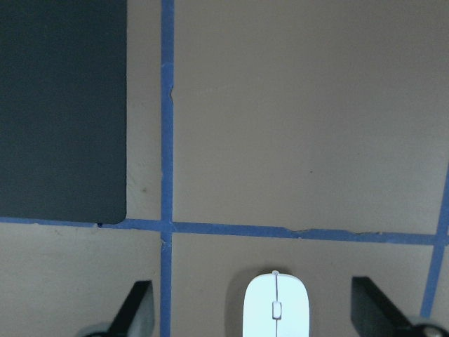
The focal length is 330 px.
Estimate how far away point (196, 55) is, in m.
0.254
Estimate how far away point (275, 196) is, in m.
0.277
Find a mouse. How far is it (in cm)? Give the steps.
Location: (276, 312)
Edge pixels: (243, 303), (308, 303)
Size in the image = 308 - 243 = 65 px
True size ≈ 5.5 cm
Distance = focal length * true size / size in the image = 330 * 5.5 / 65 = 27.9 cm
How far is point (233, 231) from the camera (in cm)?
28.5
